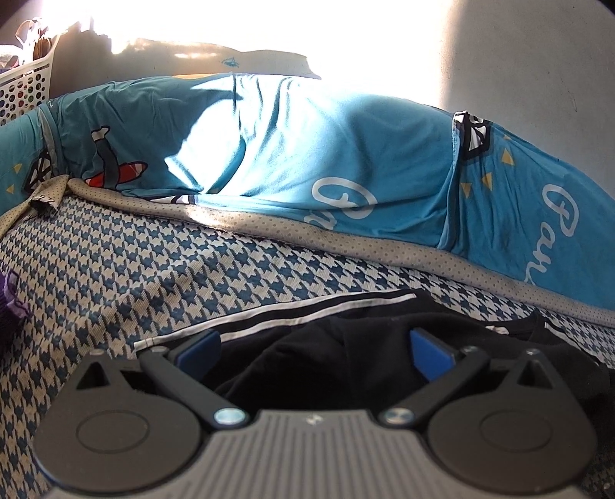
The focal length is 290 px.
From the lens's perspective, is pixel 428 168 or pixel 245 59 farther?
pixel 245 59

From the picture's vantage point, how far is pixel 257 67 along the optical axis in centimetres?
33.7

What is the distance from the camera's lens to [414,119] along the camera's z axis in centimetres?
27.9

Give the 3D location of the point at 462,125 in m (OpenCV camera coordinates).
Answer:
(0.171, -0.161, 0.270)

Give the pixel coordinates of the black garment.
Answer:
[307,352]

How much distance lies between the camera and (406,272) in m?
0.314

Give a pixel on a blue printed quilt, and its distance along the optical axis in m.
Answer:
(307,153), 0.310 m

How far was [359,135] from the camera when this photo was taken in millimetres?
292

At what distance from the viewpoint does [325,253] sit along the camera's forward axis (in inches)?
12.68

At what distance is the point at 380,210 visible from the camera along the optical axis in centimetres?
32.2

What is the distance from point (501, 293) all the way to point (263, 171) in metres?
0.327

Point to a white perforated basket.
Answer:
(27, 84)

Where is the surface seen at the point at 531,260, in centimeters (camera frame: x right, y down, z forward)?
(29.4, -0.7, 30.6)

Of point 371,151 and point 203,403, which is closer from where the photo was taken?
point 203,403

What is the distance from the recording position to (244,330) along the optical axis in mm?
224

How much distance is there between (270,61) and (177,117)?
153 mm

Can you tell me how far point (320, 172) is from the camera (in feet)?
1.040

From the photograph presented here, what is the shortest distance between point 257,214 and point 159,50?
35.9 centimetres

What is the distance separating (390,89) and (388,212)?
0.174m

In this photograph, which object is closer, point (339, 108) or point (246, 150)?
point (339, 108)
